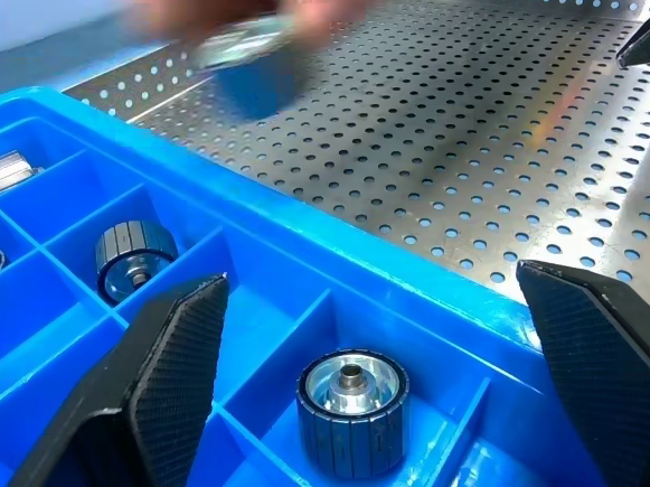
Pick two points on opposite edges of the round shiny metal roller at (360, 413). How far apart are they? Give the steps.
Physical span: about 3.3 cm
Edges: (299, 413), (407, 413)
Span in the image = 407 - 299 = 108 px
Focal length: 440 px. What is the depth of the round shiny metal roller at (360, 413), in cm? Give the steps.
Depth = focal length * physical span / span in the image = 440 * 3.3 / 108 = 13.4 cm
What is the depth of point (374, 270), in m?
0.131
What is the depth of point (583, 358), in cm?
7.9
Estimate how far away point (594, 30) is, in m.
0.403
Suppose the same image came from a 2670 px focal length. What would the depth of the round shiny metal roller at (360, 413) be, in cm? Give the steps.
Depth = focal length * physical span / span in the image = 2670 * 3.3 / 108 = 81.6 cm
